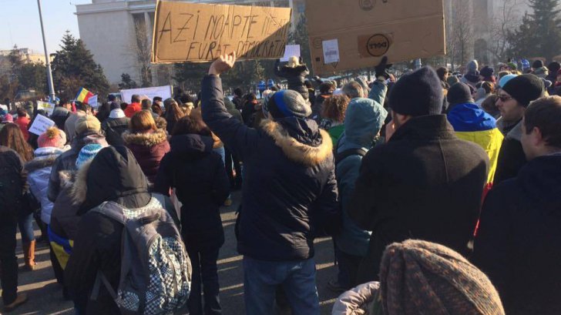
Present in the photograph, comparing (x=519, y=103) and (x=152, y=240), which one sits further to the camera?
(x=519, y=103)

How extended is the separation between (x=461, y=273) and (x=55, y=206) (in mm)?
3029

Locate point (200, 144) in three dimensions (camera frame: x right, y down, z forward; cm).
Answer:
(-68, -11, 393)

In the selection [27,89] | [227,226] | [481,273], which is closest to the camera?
[481,273]

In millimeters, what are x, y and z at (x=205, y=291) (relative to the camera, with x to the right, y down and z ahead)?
(-672, 1200, 4105)

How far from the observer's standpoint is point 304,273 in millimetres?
2977

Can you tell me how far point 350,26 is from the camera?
3.96 meters

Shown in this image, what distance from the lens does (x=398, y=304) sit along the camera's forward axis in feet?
3.41

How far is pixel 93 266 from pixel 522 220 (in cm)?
231

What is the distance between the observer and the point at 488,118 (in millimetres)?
3689

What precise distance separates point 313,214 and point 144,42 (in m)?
48.4

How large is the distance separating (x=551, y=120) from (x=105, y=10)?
78.9 m

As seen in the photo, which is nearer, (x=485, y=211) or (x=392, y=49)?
(x=485, y=211)

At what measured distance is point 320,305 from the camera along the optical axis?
14.7 feet

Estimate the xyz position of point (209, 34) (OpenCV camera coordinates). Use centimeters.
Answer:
(-52, -90, 336)

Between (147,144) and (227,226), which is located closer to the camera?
(147,144)

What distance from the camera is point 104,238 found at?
8.77ft

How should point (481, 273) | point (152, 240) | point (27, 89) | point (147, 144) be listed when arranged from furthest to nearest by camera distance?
point (27, 89) → point (147, 144) → point (152, 240) → point (481, 273)

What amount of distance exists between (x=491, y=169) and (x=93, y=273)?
305 cm

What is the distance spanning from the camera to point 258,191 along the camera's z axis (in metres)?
2.79

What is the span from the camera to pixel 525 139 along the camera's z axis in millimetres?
2178

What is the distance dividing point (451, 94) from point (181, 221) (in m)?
2.88

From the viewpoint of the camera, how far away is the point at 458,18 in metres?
36.6
